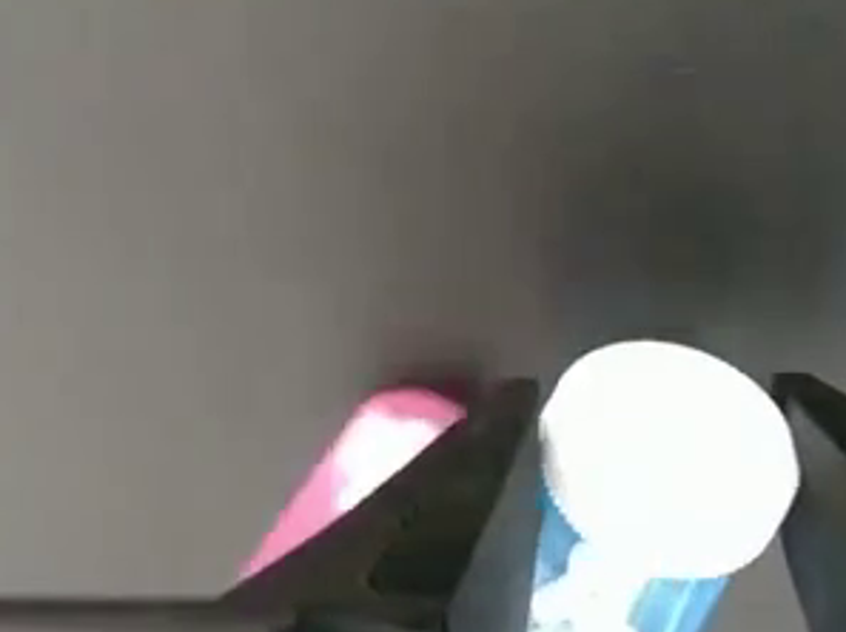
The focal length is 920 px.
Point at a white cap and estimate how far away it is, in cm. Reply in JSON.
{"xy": [662, 428], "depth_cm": 9.3}
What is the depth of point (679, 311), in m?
0.12
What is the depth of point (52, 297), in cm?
13.5
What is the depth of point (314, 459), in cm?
14.3
